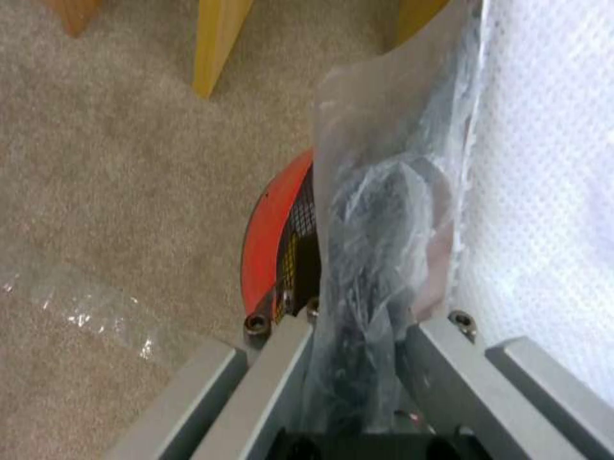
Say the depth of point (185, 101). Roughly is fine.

around 420 millimeters

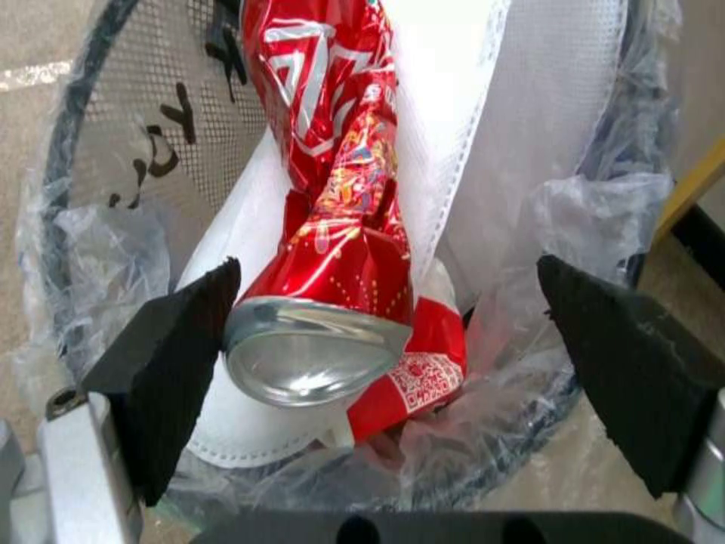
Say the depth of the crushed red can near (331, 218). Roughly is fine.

around 114 millimeters

